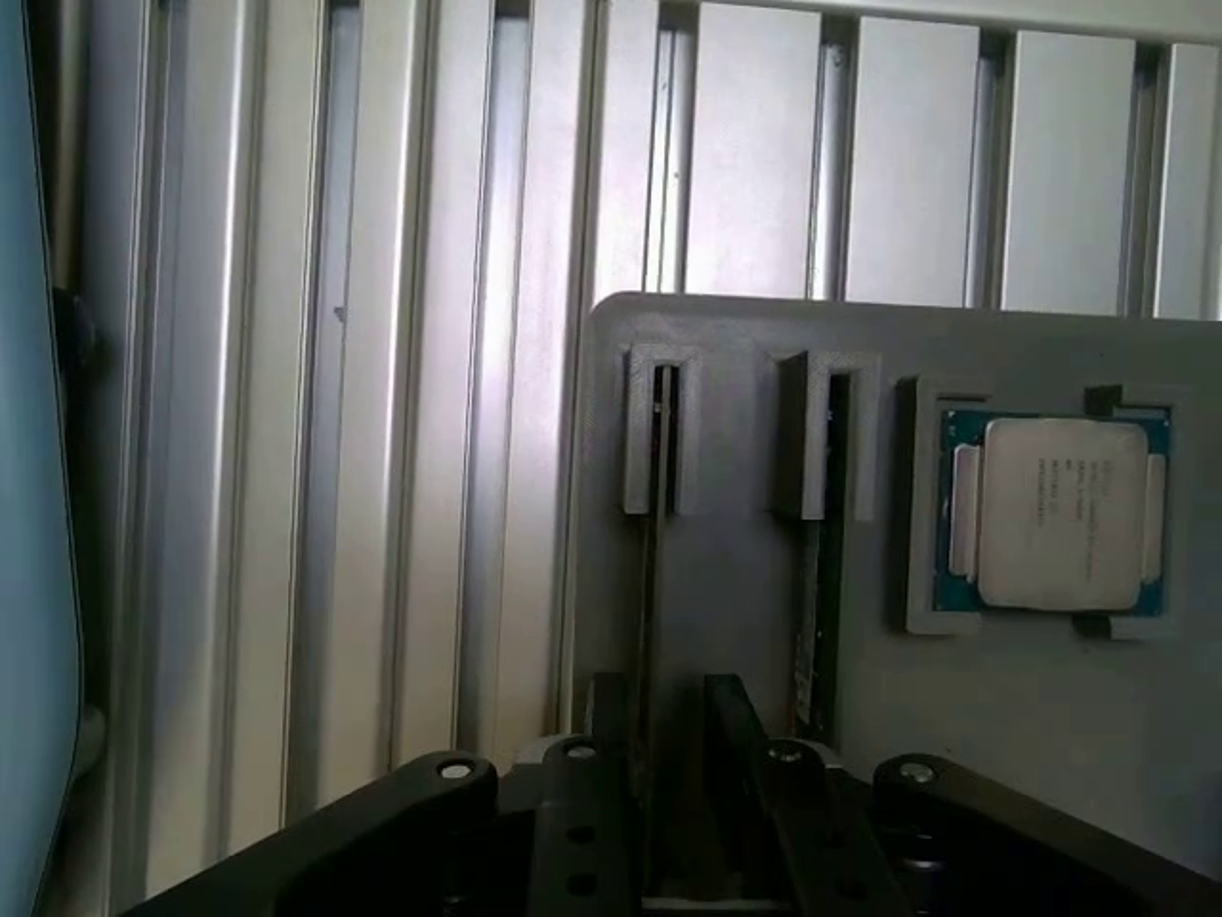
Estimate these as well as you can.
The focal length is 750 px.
Q1. What's the square silver processor chip's width?
A1. 3.7 centimeters

Q2. Estimate how far from the lens the square silver processor chip is.
A2. 16.4 centimeters

